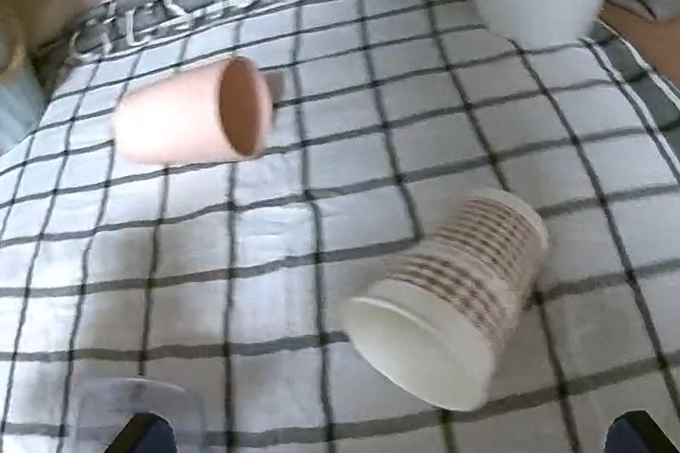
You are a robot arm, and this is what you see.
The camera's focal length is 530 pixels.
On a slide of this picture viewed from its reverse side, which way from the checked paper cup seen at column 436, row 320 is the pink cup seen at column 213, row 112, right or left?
right

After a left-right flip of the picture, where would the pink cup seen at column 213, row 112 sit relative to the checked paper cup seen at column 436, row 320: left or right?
right

